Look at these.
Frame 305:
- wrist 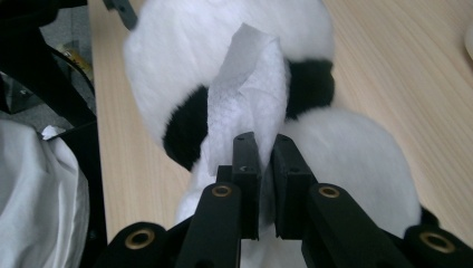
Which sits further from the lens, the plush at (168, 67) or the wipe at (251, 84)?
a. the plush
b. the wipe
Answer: a. the plush
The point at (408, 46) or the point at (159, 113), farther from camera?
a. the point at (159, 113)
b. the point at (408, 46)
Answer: b. the point at (408, 46)
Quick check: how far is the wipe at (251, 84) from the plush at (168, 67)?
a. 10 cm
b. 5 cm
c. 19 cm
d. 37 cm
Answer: b. 5 cm
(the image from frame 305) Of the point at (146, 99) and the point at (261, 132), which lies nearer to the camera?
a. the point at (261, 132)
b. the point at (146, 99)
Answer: a. the point at (261, 132)
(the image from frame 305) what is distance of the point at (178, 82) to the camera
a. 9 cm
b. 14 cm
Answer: b. 14 cm
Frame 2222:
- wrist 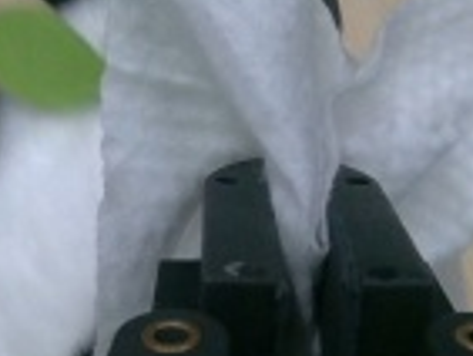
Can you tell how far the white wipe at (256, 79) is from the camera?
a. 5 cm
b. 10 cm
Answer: b. 10 cm
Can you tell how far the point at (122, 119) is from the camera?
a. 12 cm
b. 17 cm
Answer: a. 12 cm
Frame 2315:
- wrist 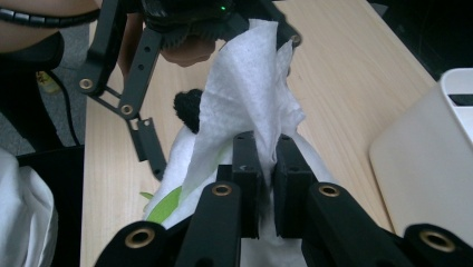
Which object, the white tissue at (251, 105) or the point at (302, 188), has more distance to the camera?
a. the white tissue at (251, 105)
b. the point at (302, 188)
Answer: a. the white tissue at (251, 105)
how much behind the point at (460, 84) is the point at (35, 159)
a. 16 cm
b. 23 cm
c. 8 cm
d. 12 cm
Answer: b. 23 cm
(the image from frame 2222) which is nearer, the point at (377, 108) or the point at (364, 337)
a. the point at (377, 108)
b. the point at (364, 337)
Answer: b. the point at (364, 337)
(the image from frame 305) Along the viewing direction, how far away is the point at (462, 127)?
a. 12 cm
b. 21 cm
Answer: b. 21 cm
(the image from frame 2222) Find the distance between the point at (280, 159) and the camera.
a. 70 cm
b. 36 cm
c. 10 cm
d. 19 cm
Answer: c. 10 cm
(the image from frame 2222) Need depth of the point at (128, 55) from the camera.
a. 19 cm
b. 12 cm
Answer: b. 12 cm
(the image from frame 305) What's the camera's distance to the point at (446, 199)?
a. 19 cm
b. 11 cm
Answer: a. 19 cm
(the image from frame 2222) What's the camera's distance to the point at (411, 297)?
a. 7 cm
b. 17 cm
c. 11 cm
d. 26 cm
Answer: a. 7 cm
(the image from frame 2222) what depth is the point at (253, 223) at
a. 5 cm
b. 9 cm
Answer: b. 9 cm
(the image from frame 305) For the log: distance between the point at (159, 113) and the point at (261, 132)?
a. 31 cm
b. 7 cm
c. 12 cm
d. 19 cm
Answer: b. 7 cm
